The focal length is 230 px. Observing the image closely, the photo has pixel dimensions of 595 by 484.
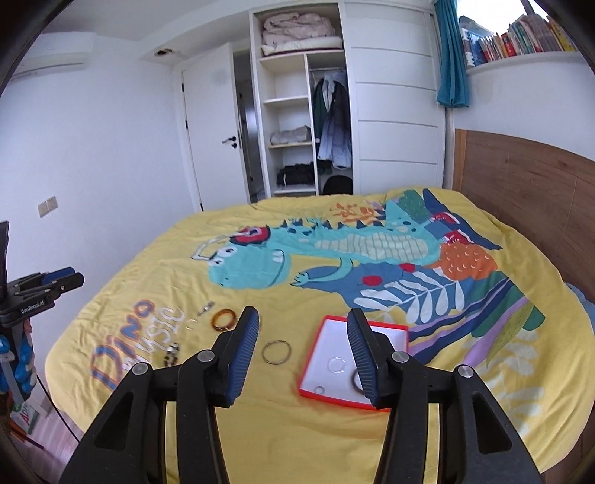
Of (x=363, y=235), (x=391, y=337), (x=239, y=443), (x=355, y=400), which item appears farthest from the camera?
(x=363, y=235)

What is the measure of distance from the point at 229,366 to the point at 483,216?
108.3 centimetres

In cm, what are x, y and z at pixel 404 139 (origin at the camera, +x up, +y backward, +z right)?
(83.7, -140.2, 74.1)

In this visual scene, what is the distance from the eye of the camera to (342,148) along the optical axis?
1535mm

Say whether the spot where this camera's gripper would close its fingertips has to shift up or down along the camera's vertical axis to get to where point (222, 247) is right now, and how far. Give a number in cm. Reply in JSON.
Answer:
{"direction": "up", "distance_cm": 6.7}

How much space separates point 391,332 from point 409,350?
64 millimetres

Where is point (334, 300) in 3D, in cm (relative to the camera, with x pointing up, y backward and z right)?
(-12.8, -62.1, 8.8)

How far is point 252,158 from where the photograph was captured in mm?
2044

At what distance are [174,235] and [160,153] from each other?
1.36 meters

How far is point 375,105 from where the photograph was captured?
1309 millimetres

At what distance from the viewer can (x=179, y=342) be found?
1.743 ft

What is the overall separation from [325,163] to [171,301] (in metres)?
1.47

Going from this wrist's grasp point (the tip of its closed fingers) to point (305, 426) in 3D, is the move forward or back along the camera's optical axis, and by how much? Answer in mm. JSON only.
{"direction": "forward", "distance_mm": 207}

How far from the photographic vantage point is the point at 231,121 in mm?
1730

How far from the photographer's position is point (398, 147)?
4.735 ft

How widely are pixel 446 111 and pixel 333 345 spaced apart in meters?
1.79

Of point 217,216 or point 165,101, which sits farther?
point 165,101

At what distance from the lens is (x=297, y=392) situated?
0.41m

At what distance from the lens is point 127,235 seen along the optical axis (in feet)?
5.11

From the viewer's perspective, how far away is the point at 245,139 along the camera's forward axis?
1.91 metres

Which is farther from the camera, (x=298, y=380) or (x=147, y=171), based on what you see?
(x=147, y=171)

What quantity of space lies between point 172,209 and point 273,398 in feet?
7.67

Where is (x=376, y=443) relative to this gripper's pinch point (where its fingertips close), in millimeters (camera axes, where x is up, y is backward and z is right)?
(-285, -148, 124)

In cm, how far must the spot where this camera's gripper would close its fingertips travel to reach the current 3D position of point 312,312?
48.4

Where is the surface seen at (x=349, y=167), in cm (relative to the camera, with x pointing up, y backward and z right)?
(64.9, -160.9, 34.5)

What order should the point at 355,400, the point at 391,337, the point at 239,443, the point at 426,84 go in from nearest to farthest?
the point at 239,443 → the point at 355,400 → the point at 391,337 → the point at 426,84

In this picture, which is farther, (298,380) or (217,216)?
(217,216)
